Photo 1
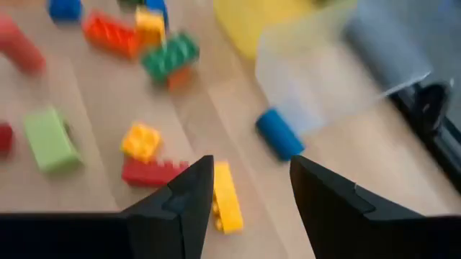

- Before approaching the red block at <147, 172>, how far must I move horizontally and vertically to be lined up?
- Left: 9.0 cm, then down: 6.2 cm.
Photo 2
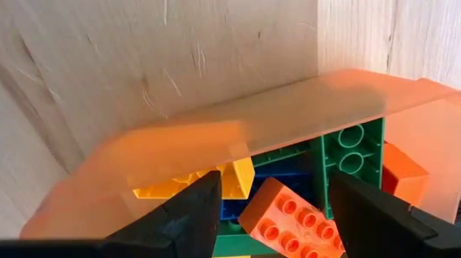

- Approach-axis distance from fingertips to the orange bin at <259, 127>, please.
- Roughly 1.4 cm.
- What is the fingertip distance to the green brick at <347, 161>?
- Roughly 5.3 cm.
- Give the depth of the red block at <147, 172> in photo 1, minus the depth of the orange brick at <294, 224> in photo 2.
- 7.3 cm.
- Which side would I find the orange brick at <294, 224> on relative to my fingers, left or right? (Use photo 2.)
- Right.
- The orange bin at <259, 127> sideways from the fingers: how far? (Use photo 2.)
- Left: 0.7 cm.
